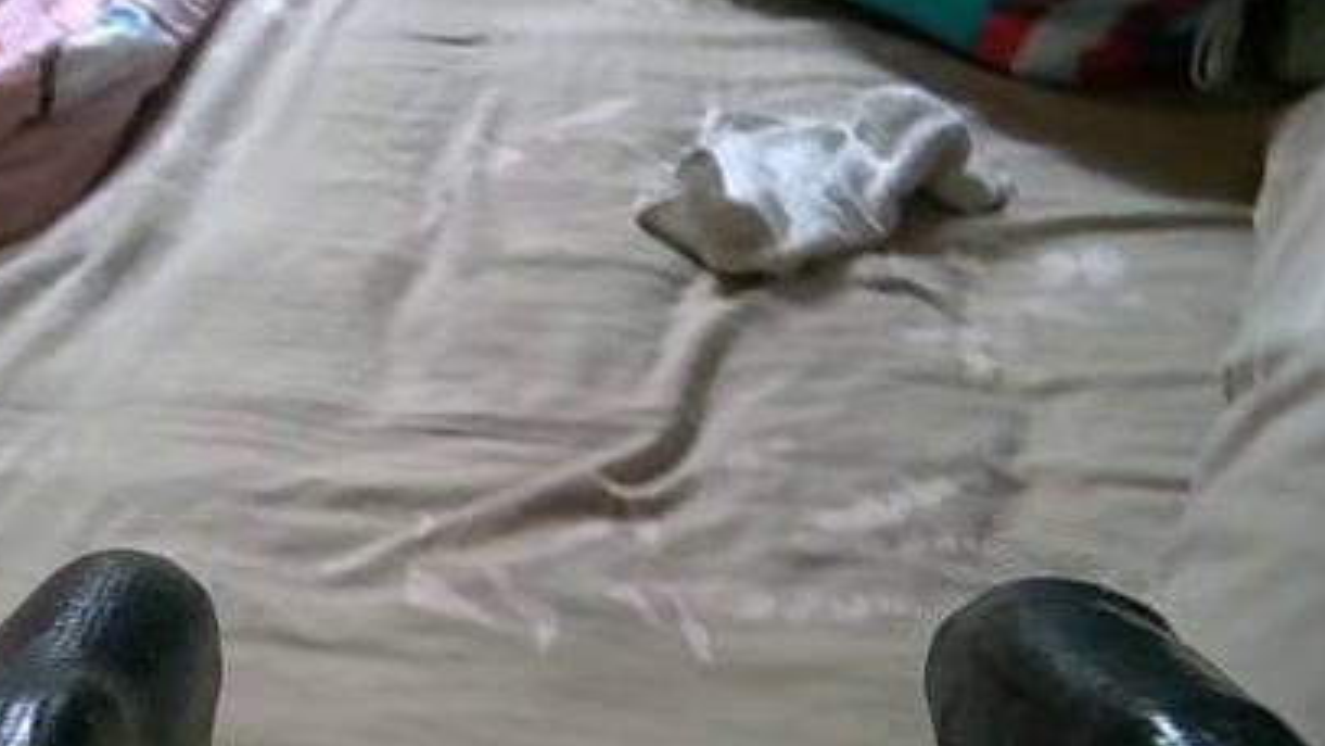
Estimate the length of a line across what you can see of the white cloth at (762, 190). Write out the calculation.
True size ≈ 18.5 cm
Edge pixels: (635, 210), (976, 159)
Size in pixels = √((976 − 635)² + (210 − 159)²) = 345 px
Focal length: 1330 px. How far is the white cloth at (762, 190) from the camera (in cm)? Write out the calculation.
Distance from the camera = focal length × true size / size in pixels = 1330 × 18.5 / 345 = 71.3 cm
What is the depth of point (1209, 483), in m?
0.429
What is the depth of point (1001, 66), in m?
0.775
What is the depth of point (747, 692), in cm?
46.8
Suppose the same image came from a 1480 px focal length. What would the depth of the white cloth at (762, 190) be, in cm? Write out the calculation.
Distance from the camera = focal length × true size / size in pixels = 1480 × 18.5 / 345 = 79.4 cm
